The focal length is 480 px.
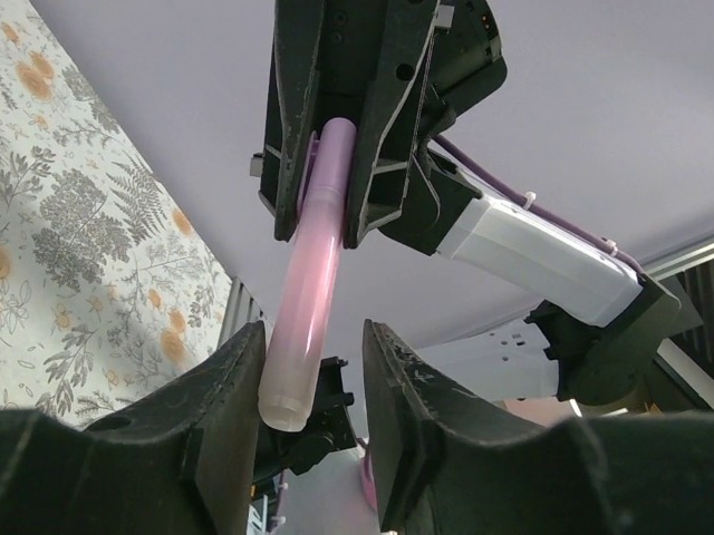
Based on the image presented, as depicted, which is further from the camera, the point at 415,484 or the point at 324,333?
the point at 324,333

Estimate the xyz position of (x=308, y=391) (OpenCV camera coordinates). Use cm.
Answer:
(-1.3, 3.3, 12.8)

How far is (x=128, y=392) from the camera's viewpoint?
0.398 m

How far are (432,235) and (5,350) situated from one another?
0.302 meters

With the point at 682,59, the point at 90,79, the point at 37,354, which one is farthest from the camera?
the point at 682,59

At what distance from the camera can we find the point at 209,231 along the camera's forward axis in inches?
27.84

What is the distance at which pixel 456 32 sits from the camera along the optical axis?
282 millimetres

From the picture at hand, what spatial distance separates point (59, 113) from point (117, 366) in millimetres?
281

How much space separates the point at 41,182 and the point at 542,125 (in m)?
0.605

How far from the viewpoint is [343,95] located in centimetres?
21.9

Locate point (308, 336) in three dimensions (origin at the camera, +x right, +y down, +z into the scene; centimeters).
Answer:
(-1.4, 1.9, 13.3)

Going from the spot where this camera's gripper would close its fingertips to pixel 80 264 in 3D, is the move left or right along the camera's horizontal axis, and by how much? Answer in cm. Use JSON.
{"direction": "left", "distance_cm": 23.5}

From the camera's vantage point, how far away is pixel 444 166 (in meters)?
0.360

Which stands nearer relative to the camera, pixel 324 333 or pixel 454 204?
pixel 324 333

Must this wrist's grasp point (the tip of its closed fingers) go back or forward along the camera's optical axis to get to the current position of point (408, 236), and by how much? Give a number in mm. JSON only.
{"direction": "forward", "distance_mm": 193}

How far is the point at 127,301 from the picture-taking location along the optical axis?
455 millimetres

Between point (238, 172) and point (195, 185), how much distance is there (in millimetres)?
64

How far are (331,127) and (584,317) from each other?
1.058 feet

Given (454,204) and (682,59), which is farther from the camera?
(682,59)

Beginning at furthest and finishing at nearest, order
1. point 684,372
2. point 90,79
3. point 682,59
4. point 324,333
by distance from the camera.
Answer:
1. point 684,372
2. point 682,59
3. point 90,79
4. point 324,333

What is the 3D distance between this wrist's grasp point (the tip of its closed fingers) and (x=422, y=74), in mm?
130

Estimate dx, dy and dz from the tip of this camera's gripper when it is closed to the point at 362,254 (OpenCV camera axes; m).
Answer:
(0.019, -0.040, 0.612)

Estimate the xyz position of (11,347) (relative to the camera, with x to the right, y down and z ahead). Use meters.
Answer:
(-0.234, 0.054, 0.308)

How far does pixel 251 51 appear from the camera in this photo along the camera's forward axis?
0.600 m

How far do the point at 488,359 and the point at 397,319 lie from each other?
380mm

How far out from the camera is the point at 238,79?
0.613m

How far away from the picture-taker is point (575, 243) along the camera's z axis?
1.286 feet
